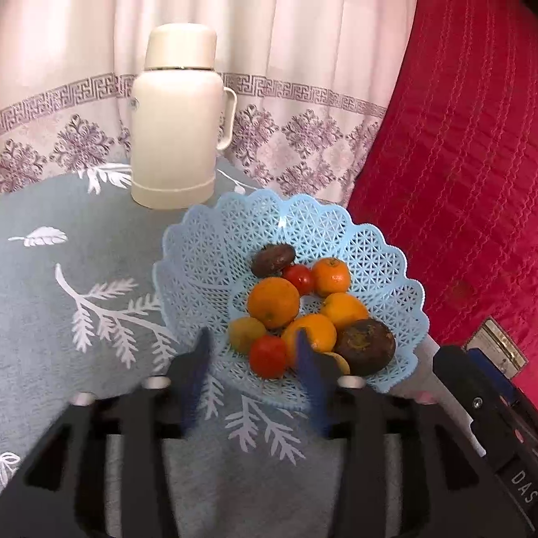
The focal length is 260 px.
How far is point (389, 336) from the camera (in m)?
0.15
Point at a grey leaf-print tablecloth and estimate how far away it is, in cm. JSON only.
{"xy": [47, 331], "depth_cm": 15.9}
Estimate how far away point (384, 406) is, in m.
0.06
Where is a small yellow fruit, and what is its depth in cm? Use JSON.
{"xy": [246, 333], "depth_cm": 16.8}
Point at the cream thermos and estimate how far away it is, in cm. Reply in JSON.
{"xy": [178, 124], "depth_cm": 25.4}
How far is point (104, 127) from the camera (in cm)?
37.7
